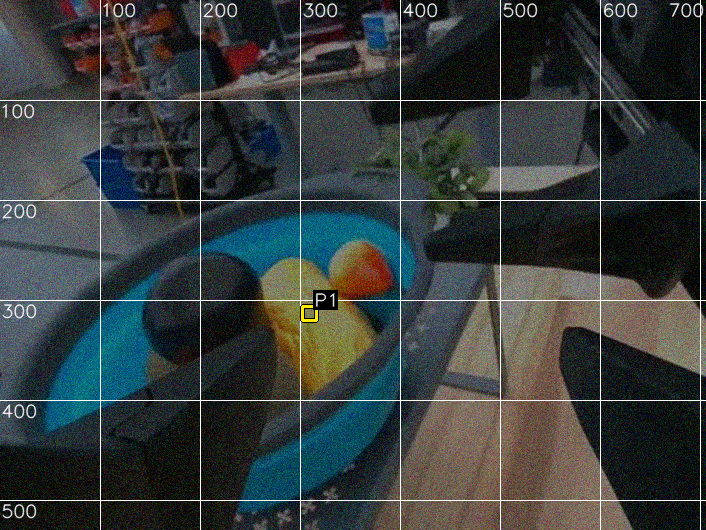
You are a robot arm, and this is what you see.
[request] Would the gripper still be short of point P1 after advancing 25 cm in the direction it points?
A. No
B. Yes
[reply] A
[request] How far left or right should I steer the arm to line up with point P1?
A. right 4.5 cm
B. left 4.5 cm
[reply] B
